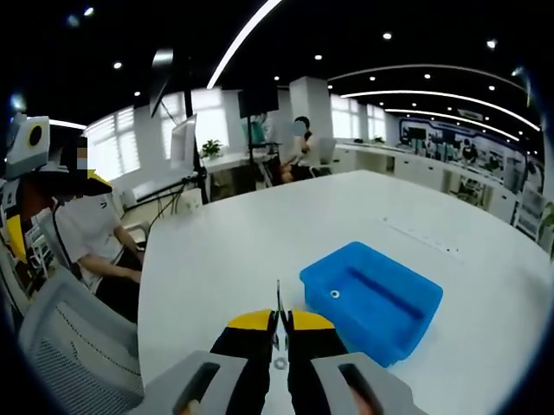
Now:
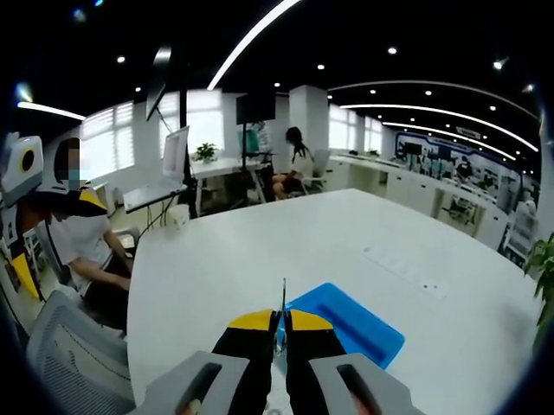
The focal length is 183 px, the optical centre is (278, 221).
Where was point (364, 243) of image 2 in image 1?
[381, 213]
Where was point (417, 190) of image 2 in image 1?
[425, 172]
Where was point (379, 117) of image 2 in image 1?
[381, 104]
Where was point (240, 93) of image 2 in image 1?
[240, 89]
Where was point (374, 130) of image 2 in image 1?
[377, 117]
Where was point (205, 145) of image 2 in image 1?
[210, 142]
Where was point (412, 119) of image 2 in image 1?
[414, 104]
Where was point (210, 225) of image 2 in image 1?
[223, 209]
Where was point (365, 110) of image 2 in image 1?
[366, 98]
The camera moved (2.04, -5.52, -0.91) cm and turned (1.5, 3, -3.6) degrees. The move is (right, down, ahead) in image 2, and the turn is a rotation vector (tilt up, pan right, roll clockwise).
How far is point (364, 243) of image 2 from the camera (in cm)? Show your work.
In image 1: (381, 213)
Lens distortion: too large to triangulate
Depth ~ 49.3 cm
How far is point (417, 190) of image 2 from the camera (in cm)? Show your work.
In image 1: (425, 172)
Lens distortion: too large to triangulate
Depth ~ 189.7 cm
